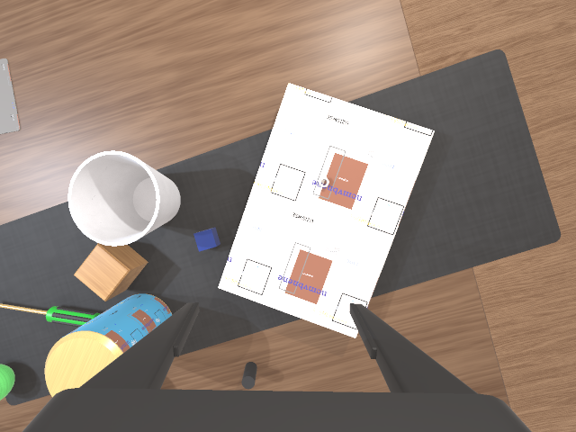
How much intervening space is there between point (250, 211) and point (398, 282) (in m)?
0.184

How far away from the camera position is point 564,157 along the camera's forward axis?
119.5 cm

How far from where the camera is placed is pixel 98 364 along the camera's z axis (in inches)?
9.07

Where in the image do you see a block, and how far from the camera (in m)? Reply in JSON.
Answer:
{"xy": [110, 269], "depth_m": 0.293}

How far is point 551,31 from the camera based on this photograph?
1.173m

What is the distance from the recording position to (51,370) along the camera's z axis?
230mm

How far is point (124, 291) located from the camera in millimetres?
338

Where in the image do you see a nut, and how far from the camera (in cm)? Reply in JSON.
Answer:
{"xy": [326, 179], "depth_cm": 30.5}

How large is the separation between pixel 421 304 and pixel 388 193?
13.6 centimetres

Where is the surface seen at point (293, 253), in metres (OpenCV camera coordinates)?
(0.005, 0.039, 0.313)

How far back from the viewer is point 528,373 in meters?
1.231

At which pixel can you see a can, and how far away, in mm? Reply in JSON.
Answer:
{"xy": [102, 341], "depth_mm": 231}

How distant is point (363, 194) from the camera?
12.28 inches

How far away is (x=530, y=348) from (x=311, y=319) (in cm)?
134.5

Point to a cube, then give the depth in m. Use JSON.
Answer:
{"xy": [207, 238], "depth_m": 0.317}

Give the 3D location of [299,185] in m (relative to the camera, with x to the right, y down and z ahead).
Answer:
(0.011, -0.031, 0.310)

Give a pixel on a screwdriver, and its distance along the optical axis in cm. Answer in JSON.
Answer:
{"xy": [58, 314], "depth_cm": 32.0}

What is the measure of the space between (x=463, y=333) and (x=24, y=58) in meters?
0.597

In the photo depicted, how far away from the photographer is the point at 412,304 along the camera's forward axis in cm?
34.7

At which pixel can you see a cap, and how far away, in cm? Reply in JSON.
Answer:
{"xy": [249, 375], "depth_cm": 31.8}
